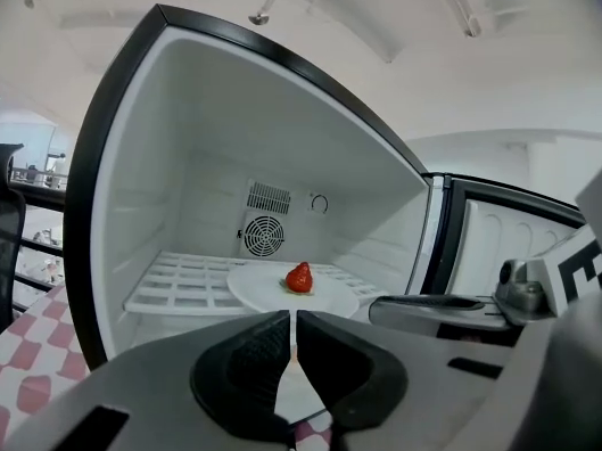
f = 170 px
The depth at the fan grille seen at (264, 231) is 31.8 centimeters.
The width of the fan grille seen at (264, 231) is 7.8 centimeters.
